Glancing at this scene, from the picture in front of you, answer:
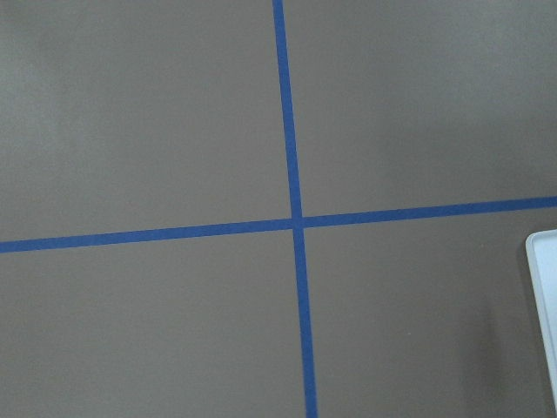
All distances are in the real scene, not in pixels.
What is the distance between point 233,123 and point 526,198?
0.283 meters

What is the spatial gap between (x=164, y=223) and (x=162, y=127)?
90mm

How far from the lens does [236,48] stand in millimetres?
391

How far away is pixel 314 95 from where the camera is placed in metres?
0.386

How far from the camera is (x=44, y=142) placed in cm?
37.3

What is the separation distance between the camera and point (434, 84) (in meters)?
0.390

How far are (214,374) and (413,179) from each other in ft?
0.817

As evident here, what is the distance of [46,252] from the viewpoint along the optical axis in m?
0.359

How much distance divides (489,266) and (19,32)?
1.625 ft

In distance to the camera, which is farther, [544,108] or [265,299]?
[544,108]

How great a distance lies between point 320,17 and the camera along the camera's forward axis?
39.8cm

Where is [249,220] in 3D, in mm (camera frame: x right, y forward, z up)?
(-27, 367, -8)

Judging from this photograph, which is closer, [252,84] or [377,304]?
[377,304]

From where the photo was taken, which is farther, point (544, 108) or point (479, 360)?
point (544, 108)

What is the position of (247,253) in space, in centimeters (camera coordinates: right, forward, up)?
(-2.8, 36.3, -3.8)

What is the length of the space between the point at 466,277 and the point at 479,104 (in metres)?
0.166

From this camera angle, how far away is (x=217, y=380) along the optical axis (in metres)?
0.347

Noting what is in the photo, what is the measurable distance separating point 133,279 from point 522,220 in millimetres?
358

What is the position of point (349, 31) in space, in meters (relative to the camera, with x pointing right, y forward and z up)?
(0.069, 0.396, 0.176)

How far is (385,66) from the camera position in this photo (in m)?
0.392

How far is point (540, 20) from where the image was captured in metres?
0.402
